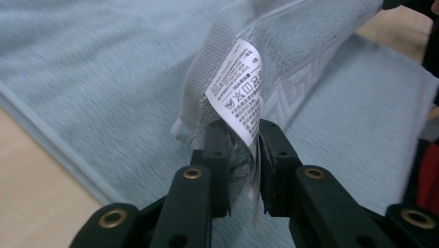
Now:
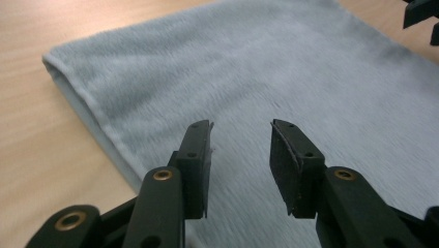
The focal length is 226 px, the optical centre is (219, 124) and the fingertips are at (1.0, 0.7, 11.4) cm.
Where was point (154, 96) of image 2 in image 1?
[35, 42]
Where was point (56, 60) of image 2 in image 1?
out of view
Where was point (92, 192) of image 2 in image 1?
out of view
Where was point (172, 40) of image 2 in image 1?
[61, 1]
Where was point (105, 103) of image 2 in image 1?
out of view
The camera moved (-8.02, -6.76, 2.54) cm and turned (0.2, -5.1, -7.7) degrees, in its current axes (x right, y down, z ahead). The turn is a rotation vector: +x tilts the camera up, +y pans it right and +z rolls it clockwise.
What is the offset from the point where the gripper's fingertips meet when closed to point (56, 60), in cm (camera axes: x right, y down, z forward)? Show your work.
In image 1: out of view, so can't triangulate
Depth by eye ~ 16.1 cm
Right of the camera ~ -11.8 cm
Down from the camera ~ -4.6 cm
Offset = (right, down, depth) - fingertips = (-11.8, -4.6, 16.1) - (1.0, 0.7, 11.4) = (-12.8, -5.3, 4.7) cm
Would the fingertips close on that exact spot? no
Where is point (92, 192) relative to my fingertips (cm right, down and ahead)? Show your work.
In image 1: out of view, so can't triangulate
Depth by eye ~ 13.3 cm
Right of the camera ~ -7.6 cm
Down from the camera ~ 4.1 cm
Offset = (right, down, depth) - fingertips = (-7.6, 4.1, 13.3) - (1.0, 0.7, 11.4) = (-8.6, 3.4, 1.9) cm
Would the fingertips close on that exact spot? no
